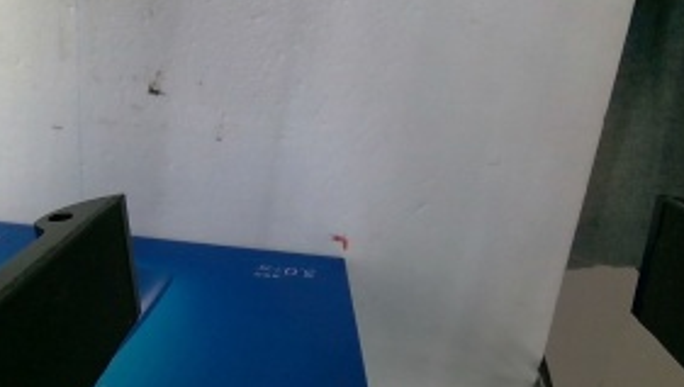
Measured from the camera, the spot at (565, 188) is 322 millimeters away.
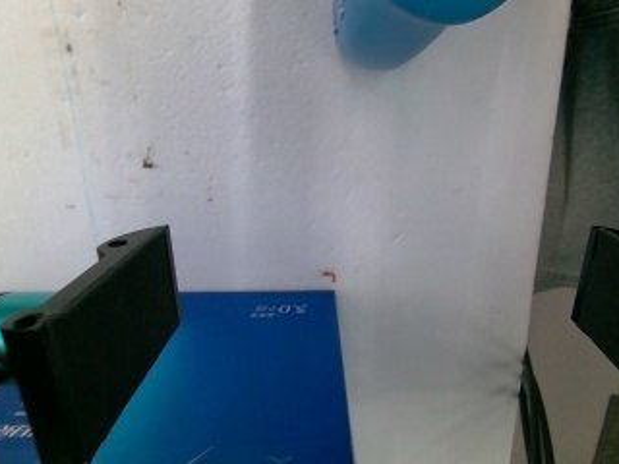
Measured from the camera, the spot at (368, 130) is 260 millimeters away.
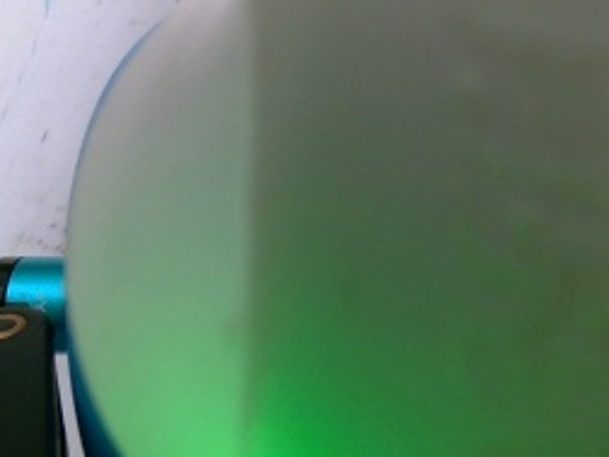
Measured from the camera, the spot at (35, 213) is 255 millimeters away.
